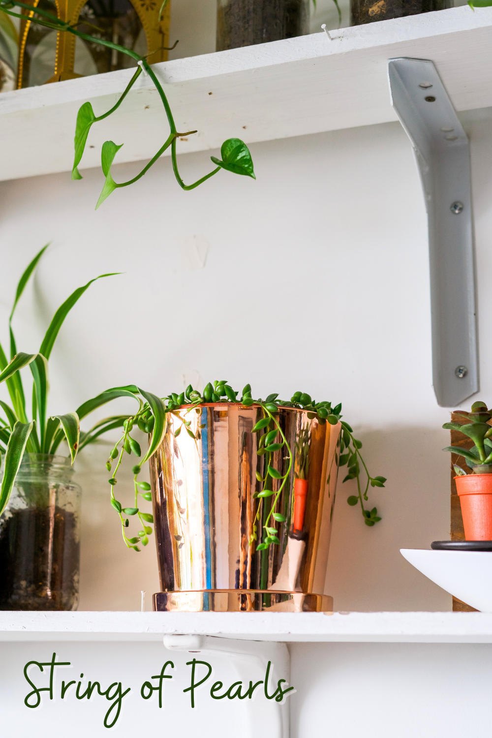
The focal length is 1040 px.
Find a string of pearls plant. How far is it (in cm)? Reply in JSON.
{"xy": [265, 445], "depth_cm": 71.1}
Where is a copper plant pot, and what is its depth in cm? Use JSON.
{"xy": [231, 510], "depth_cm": 71.1}
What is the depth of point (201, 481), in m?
0.72
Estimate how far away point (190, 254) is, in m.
0.92
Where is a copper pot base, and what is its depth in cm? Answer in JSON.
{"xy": [240, 601], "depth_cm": 69.5}
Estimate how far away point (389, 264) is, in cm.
85.3
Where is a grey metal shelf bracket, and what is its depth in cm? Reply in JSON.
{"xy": [444, 224], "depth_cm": 82.6}
